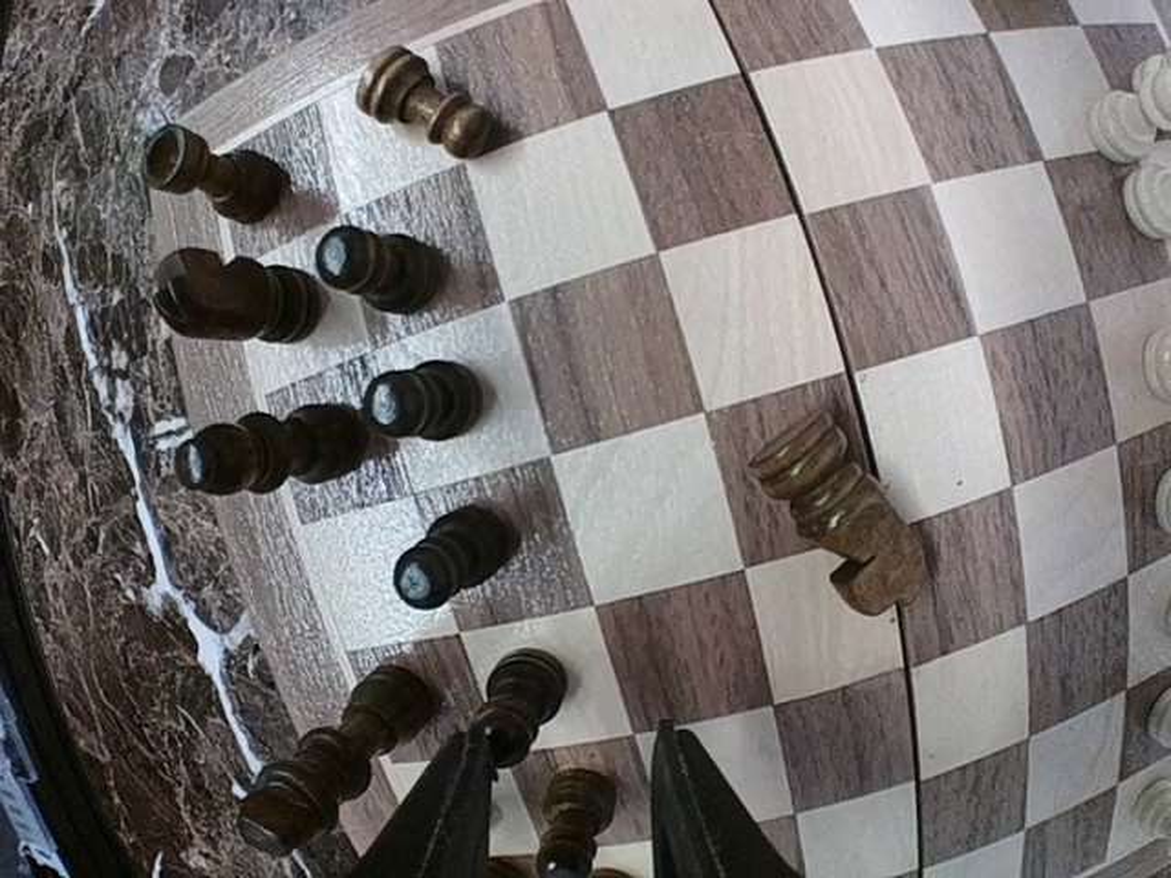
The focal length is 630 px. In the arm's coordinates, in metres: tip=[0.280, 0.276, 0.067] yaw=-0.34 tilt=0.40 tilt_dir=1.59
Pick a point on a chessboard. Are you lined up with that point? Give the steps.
Chessboard: at (745, 218)
Where the gripper would land: (591, 684)
Offset right in the picture ~ 0.030 m
Offset up in the picture ~ 0.091 m
Picture right, in the arm's axes = (cos(yaw), sin(yaw)) = (cos(-0.34), sin(-0.34)) = (0.943, -0.333)
Picture up, in the arm's axes = (-sin(yaw), cos(yaw)) = (0.333, 0.943)
Move = offset right * picture right + offset up * picture up = 0.030 * (0.943, -0.333) + 0.091 * (0.333, 0.943) = (0.059, 0.076) m
Target = tip + move = (0.280, 0.276) + (0.059, 0.076) = (0.339, 0.352) m
Length of the move = sqrt(0.059**2 + 0.076**2) = 0.096 m
Lined up (within 0.02 m)? 0.096 >= 0.02, so no
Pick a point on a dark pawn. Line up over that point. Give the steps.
Dark pawn: at (469, 544)
Where the gripper would land: (591, 684)
Offset right in the picture ~ -0.021 m
Offset up in the picture ~ 0.032 m
Picture right, in the arm's axes = (cos(yaw), sin(yaw)) = (cos(-0.34), sin(-0.34)) = (0.943, -0.333)
Picture up, in the arm's axes = (-sin(yaw), cos(yaw)) = (0.333, 0.943)
Move = offset right * picture right + offset up * picture up = -0.021 * (0.943, -0.333) + 0.032 * (0.333, 0.943) = (-0.009, 0.037) m
Target = tip + move = (0.280, 0.276) + (-0.009, 0.037) = (0.271, 0.313) m
Length of the move = sqrt((-0.009)**2 + 0.037**2) = 0.038 m
Lined up already (within 0.02 m)? 0.038 >= 0.02, so no
